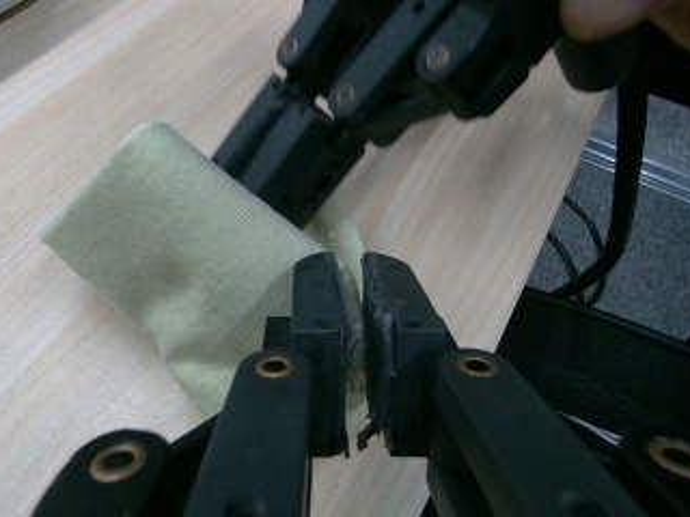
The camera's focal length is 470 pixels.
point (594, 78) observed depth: 16 cm
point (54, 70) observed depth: 19 cm
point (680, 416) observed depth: 32 cm
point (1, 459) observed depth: 11 cm
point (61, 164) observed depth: 16 cm
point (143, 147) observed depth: 9 cm
